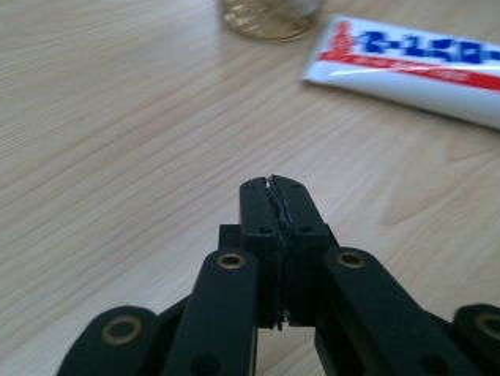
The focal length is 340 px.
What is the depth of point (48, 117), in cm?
19.1
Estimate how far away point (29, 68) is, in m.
0.208
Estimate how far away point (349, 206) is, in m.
0.168
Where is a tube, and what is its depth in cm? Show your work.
Position in the image: (444, 71)
Endpoints: (434, 111), (448, 35)
Apparent size = √((448 - 434)² + (111 - 35)²) = 77 px
Physical size ≈ 4.2 cm
Depth = focal length × physical size / apparent size = 340 × 4.2 / 77 = 18.5 cm
